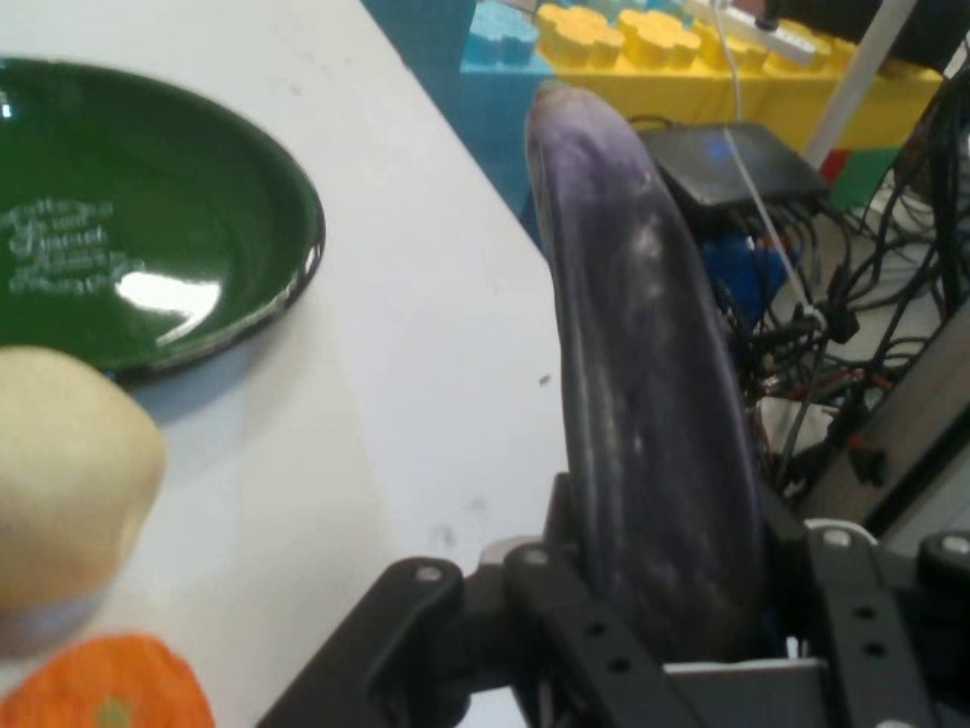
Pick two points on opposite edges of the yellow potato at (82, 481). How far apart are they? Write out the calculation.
Actual span ≈ 6.8 cm
Opposite edges: (82, 363), (82, 593)
Span in the image = 593 - 363 = 230 px
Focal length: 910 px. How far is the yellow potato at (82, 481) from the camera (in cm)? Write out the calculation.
Distance from the camera = focal length * actual span / span in the image = 910 * 6.8 / 230 = 26.9 cm
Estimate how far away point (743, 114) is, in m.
1.52
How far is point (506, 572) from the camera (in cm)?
13.6
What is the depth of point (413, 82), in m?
0.61
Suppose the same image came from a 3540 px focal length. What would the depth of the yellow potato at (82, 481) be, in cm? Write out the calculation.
Distance from the camera = focal length * actual span / span in the image = 3540 * 6.8 / 230 = 104.7 cm
